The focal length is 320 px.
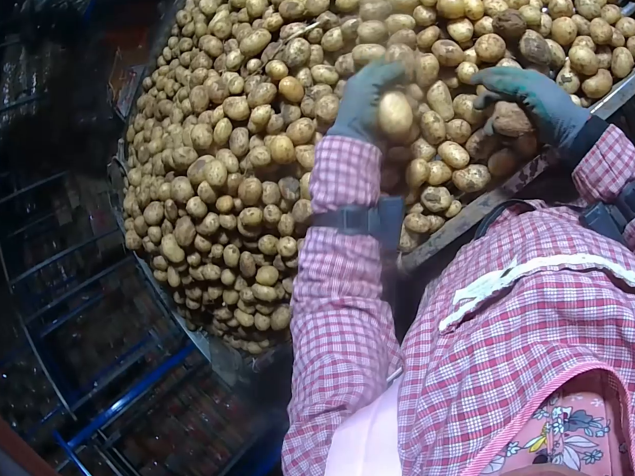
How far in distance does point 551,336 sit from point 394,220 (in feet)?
0.843

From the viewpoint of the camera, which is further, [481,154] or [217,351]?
[217,351]

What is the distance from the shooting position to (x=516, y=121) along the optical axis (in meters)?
0.303

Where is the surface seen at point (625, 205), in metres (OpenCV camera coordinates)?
(0.331, -0.035, 0.220)

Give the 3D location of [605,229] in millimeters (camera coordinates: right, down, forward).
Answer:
(314, -8, 242)

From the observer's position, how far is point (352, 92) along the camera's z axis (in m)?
0.379

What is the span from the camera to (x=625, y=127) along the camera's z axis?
0.803m

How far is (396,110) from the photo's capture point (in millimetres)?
375

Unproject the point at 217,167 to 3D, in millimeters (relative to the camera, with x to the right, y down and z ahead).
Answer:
(-195, -129, 571)

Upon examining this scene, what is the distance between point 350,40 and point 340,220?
0.349 metres

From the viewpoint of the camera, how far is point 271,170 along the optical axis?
616 millimetres

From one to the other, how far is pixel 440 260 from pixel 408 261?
65mm

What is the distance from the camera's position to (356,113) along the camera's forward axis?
1.242ft

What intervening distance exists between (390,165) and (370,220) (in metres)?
0.169

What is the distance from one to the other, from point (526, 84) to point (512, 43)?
6.14 inches

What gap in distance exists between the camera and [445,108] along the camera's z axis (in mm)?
464

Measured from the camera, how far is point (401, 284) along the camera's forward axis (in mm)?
593

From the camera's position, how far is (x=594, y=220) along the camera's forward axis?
9.71 inches

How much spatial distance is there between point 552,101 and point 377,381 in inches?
14.08
